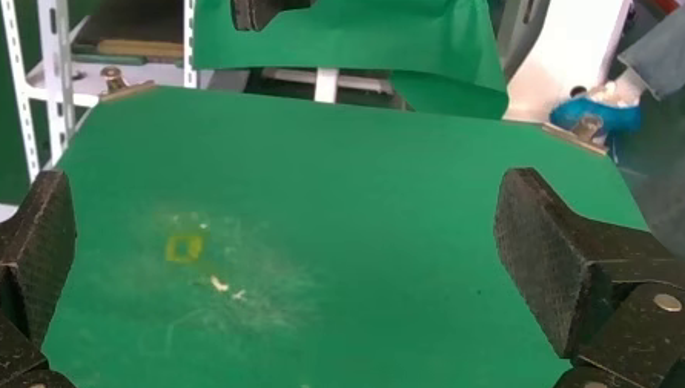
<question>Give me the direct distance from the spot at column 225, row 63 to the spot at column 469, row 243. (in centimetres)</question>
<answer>101.4 cm</answer>
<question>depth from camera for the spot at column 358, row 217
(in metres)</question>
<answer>0.674 m</answer>
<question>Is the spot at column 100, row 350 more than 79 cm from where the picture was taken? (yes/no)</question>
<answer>no</answer>
